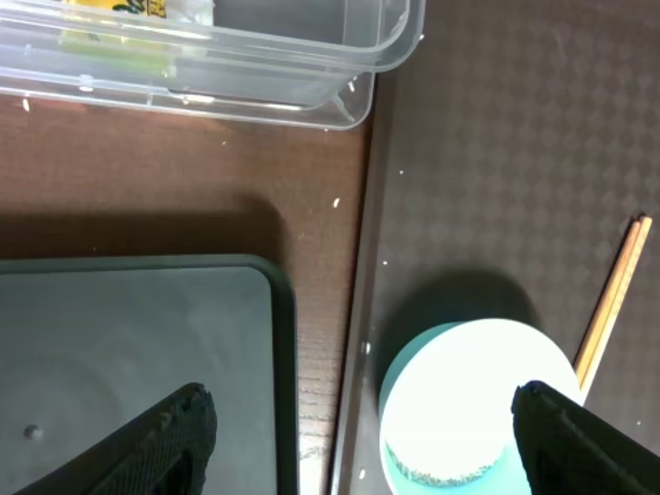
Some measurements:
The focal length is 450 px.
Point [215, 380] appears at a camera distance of 26 cm.
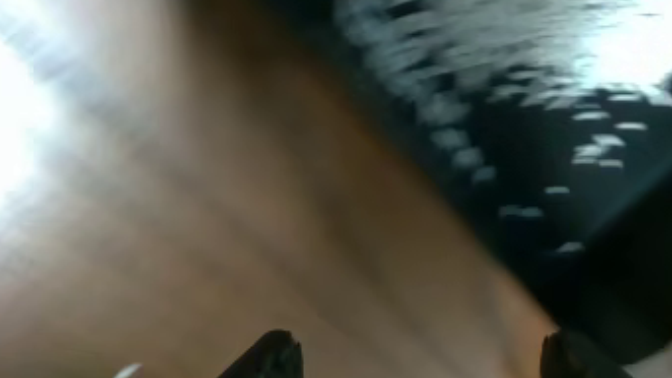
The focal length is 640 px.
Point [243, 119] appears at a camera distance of 16 cm.
